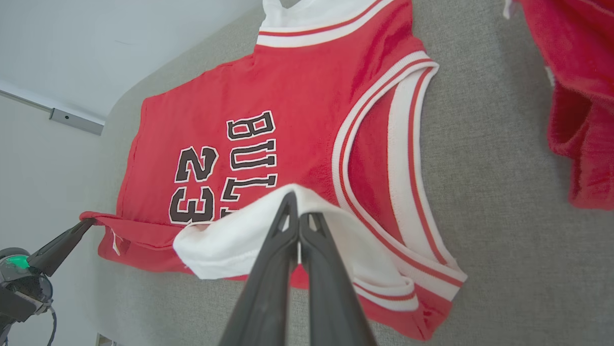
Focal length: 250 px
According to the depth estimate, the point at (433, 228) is 15.1 centimeters from the camera.
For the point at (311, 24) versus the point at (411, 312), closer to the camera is the point at (411, 312).
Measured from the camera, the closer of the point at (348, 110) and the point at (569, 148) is the point at (569, 148).
